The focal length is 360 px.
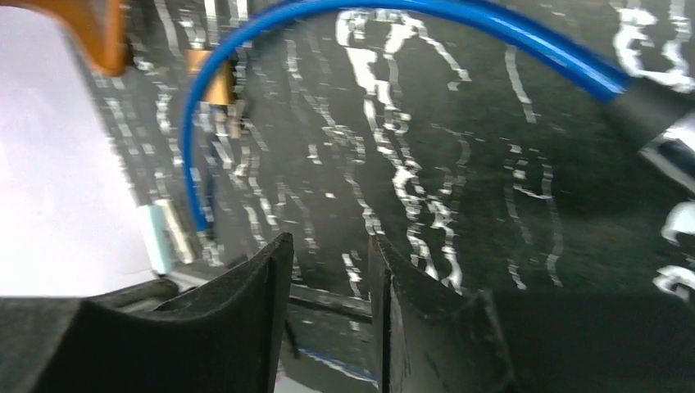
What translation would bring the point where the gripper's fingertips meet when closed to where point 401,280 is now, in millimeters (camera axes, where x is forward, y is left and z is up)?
(-58, -21, -3)

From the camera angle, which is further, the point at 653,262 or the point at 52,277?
the point at 52,277

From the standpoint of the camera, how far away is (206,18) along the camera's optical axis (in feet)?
1.012

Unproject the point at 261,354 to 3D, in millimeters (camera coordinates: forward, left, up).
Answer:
(95, 23, -42)

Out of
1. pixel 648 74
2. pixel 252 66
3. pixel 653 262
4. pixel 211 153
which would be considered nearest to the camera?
pixel 648 74

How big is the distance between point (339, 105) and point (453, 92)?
0.084m

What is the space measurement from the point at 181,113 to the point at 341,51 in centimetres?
25.4

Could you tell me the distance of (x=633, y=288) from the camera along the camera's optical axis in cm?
16.8

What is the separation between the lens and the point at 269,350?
0.104m

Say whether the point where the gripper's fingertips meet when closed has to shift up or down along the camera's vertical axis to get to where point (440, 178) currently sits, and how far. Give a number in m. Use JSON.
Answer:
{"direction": "up", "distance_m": 0.031}

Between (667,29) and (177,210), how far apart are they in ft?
1.782

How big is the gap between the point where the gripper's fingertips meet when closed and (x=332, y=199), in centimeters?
13.9

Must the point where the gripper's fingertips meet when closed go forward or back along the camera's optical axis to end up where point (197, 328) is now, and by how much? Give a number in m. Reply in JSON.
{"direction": "back", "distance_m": 0.095}

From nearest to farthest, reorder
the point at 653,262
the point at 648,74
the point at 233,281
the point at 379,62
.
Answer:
the point at 233,281 → the point at 648,74 → the point at 653,262 → the point at 379,62

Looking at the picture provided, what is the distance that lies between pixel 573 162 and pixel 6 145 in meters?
0.746

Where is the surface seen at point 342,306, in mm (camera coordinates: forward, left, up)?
(335, 6, -101)

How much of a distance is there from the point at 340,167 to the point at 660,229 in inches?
7.34

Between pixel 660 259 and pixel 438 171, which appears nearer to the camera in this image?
pixel 660 259

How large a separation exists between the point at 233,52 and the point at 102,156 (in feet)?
1.650

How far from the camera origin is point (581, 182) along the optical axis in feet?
0.548

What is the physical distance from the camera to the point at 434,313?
2.55 inches

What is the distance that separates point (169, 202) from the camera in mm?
524

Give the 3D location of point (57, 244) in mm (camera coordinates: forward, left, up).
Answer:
(585, 483, -74)

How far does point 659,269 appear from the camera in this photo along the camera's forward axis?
0.159 m

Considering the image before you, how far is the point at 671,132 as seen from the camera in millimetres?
138

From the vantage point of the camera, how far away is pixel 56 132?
58.7 centimetres

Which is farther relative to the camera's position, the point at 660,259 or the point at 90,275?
the point at 90,275
